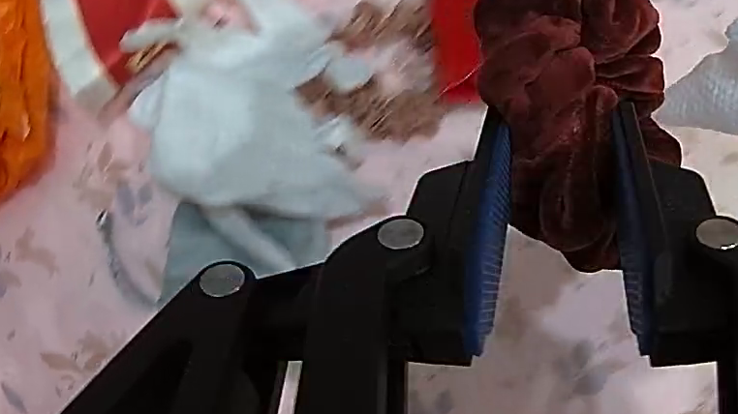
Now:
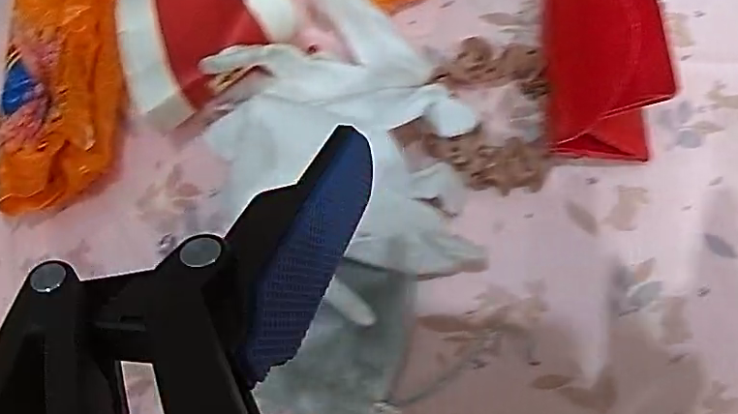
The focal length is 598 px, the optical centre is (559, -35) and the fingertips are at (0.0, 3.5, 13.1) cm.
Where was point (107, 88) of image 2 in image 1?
[36, 79]
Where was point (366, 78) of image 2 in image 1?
[268, 45]
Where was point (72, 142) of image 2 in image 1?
[10, 133]
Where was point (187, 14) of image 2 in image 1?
[104, 0]
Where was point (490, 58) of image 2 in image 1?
[381, 18]
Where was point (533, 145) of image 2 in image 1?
[424, 95]
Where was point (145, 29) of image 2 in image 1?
[68, 18]
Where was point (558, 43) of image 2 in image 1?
[441, 0]
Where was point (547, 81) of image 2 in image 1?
[433, 36]
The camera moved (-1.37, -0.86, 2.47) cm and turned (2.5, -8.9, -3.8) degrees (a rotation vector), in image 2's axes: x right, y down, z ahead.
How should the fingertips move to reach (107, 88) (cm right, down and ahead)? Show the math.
In image 1: (36, 79)
Lens distortion: too large to triangulate
Depth ≈ 22.4 cm
Right of the camera ≈ -21.9 cm
Down from the camera ≈ 6.0 cm
From the fingertips = (right, down, depth) − fingertips = (-21.9, 6.0, 22.4) − (0.0, 3.5, 13.1) = (-21.9, 2.5, 9.3) cm
Between the fingers? no
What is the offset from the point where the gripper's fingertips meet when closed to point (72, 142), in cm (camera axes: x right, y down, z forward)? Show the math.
In image 1: (10, 133)
Lens distortion: too large to triangulate
Depth ≈ 19.3 cm
Right of the camera ≈ -21.9 cm
Down from the camera ≈ 8.0 cm
From the fingertips = (right, down, depth) − fingertips = (-21.9, 8.0, 19.3) − (0.0, 3.5, 13.1) = (-21.9, 4.5, 6.2) cm
Between the fingers? no
